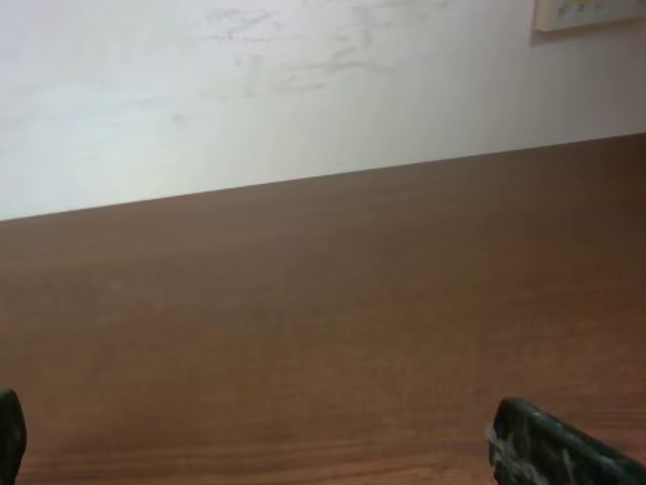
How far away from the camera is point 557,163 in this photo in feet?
1.993

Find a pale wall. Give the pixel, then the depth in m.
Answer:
(234, 104), 0.570 m

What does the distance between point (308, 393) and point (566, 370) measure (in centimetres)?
16.6

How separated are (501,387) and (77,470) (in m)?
0.268

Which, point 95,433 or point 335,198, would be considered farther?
point 335,198

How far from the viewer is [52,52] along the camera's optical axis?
1.673ft

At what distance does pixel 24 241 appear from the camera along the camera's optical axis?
54.2 centimetres

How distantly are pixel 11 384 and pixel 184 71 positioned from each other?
1.238 feet

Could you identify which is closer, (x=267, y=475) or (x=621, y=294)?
(x=267, y=475)

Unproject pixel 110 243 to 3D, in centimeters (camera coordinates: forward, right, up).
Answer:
(51.8, -24.0, -0.2)

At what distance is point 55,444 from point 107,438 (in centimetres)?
3.5

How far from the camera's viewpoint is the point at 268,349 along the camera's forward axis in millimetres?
358

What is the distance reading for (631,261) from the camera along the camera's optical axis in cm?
42.8

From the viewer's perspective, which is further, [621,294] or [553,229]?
[553,229]

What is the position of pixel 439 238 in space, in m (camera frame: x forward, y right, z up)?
(0.482, 0.110, 0.004)

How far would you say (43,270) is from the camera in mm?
480

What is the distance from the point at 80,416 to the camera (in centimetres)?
30.9

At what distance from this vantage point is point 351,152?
2.038 feet

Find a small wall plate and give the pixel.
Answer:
(621, 2)
